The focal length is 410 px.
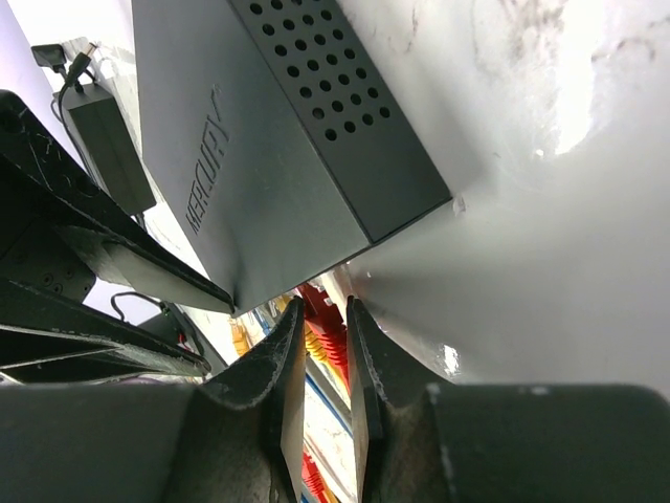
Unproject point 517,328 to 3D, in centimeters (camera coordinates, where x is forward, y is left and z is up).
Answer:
(9.4, -4.3, -1.7)

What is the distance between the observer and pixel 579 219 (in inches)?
2.78

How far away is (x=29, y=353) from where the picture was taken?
16.6 centimetres

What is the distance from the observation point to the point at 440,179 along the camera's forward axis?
91mm

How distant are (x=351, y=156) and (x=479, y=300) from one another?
1.87 inches

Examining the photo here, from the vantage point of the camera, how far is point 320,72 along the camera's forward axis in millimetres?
86

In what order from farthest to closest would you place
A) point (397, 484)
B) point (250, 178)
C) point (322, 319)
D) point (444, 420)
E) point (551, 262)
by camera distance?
point (322, 319)
point (250, 178)
point (551, 262)
point (397, 484)
point (444, 420)

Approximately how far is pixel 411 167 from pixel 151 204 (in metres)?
0.359

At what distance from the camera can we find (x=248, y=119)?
0.323 feet

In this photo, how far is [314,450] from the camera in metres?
0.333

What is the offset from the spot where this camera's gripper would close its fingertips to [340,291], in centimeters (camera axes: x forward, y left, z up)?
(1.0, -0.5, 0.6)

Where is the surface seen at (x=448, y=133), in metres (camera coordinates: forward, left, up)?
(0.085, -0.024, 0.025)

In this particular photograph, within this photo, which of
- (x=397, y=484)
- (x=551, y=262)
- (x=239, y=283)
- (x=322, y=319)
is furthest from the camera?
(x=239, y=283)

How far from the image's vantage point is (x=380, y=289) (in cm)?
13.4

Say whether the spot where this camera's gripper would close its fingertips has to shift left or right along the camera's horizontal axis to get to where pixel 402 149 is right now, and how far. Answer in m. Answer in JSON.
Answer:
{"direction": "right", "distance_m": 0.017}

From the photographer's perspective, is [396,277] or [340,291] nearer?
[396,277]

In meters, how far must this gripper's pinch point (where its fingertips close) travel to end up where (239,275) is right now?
0.043

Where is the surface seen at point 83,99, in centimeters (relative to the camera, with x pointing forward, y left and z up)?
(32.7, 20.2, 12.4)

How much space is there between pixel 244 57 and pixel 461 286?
0.241 ft

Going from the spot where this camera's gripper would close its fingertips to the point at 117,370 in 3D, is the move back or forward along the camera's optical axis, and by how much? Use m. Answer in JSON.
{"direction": "forward", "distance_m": 0.034}

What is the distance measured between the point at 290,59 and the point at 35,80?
0.874m

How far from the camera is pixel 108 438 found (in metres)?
0.031

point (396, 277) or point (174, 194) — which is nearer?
point (396, 277)

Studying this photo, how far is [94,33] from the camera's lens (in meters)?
0.287

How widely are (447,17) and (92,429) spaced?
0.263 feet

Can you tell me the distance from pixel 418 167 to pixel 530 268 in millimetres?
32
